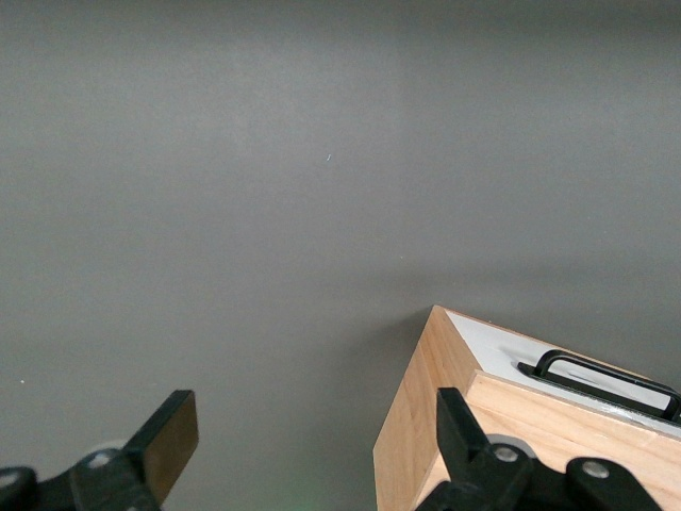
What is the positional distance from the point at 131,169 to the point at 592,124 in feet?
2.04

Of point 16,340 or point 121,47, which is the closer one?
point 121,47

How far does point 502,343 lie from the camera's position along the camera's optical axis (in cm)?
51.9

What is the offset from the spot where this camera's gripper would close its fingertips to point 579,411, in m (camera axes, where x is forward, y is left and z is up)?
(0.229, -0.237, -0.083)

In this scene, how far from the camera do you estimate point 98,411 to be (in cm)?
64.7

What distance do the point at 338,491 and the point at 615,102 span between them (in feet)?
2.29

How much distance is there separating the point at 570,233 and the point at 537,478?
54.6 centimetres

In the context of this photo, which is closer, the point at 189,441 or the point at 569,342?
the point at 189,441

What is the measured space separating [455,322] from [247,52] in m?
0.44

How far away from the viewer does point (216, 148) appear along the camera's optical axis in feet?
1.82

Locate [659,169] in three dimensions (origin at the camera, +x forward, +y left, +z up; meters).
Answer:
(0.547, -0.422, 0.121)

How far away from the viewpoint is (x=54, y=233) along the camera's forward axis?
0.58m

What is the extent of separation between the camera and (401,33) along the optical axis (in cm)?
51.9

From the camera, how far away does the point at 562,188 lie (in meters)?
0.56

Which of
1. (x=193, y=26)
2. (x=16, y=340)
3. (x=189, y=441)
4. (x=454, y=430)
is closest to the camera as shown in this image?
(x=454, y=430)

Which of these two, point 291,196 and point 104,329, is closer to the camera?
point 291,196

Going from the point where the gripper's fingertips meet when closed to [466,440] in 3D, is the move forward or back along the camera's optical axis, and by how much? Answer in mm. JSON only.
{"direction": "back", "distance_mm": 49}

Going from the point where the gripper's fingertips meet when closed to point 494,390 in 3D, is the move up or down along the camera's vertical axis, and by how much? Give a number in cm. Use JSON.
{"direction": "down", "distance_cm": 6.1}

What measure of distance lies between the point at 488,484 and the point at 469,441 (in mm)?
23

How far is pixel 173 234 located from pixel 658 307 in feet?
2.30

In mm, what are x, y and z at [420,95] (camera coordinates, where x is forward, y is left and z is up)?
(534, -100, 214)

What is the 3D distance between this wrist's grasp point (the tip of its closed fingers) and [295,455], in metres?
0.56

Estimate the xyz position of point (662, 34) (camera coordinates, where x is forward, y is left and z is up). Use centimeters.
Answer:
(51.2, -39.7, 28.1)

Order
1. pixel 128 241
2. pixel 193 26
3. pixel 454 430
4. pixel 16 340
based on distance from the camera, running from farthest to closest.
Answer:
pixel 16 340, pixel 128 241, pixel 193 26, pixel 454 430

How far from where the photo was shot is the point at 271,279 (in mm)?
593

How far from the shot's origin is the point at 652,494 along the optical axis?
410mm

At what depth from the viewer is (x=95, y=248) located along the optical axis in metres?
0.59
